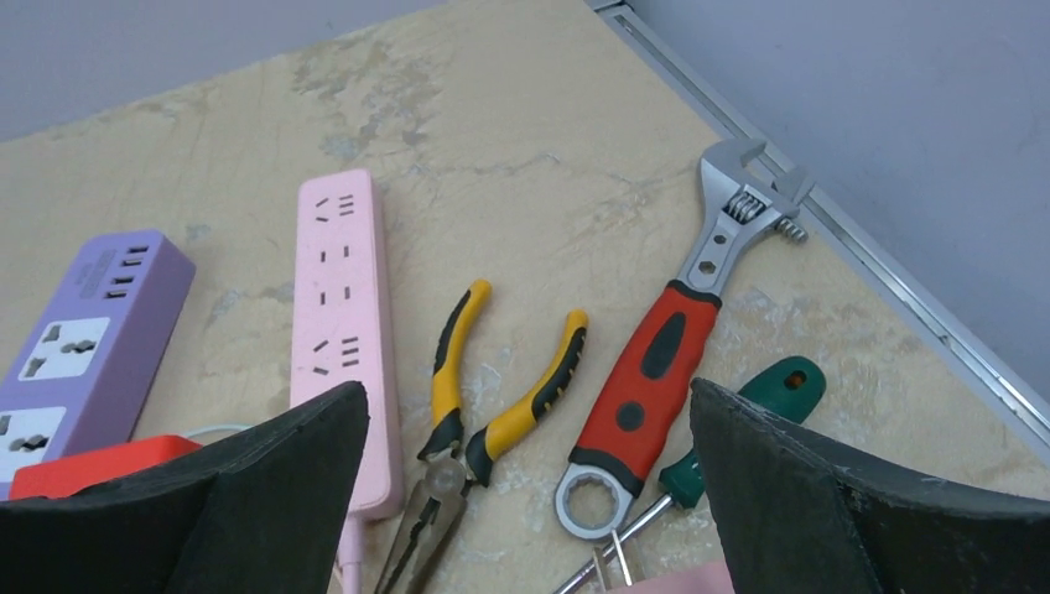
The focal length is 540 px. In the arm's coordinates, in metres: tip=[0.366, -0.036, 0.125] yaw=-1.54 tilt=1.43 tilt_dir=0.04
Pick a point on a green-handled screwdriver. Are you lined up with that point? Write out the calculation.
Green-handled screwdriver: pixel (785, 389)
Going straight down, the gripper lands at: (558, 497)
Gap right in the picture: about 0.099 m
Gap up in the picture: about 0.037 m
Picture right, in the arm's axes = (cos(yaw), sin(yaw)) = (cos(-1.54), sin(-1.54)) = (0.031, -1.000)
Picture up, in the arm's axes = (-sin(yaw), cos(yaw)) = (1.000, 0.031)
Move = gap right * picture right + gap up * picture up = 0.099 * (0.031, -1.000) + 0.037 * (1.000, 0.031) = (0.040, -0.098) m
Target = tip + move = (0.366, -0.036) + (0.040, -0.098) = (0.406, -0.134) m
Distance to move = sqrt(0.040^2 + (-0.098)^2) = 0.106 m
Lined up (within 0.02 m)? 0.106 >= 0.02, so no
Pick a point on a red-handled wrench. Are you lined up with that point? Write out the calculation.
Red-handled wrench: pixel (669, 359)
Going straight down, the gripper lands at: (558, 497)
Gap right in the picture: about 0.054 m
Gap up in the picture: about 0.060 m
Picture right, in the arm's axes = (cos(yaw), sin(yaw)) = (cos(-1.54), sin(-1.54)) = (0.031, -1.000)
Picture up, in the arm's axes = (-sin(yaw), cos(yaw)) = (1.000, 0.031)
Move = gap right * picture right + gap up * picture up = 0.054 * (0.031, -1.000) + 0.060 * (1.000, 0.031) = (0.062, -0.052) m
Target = tip + move = (0.366, -0.036) + (0.062, -0.052) = (0.428, -0.088) m
Distance to move = sqrt(0.062^2 + (-0.052)^2) = 0.081 m
Lined up (within 0.02 m)? 0.081 >= 0.02, so no
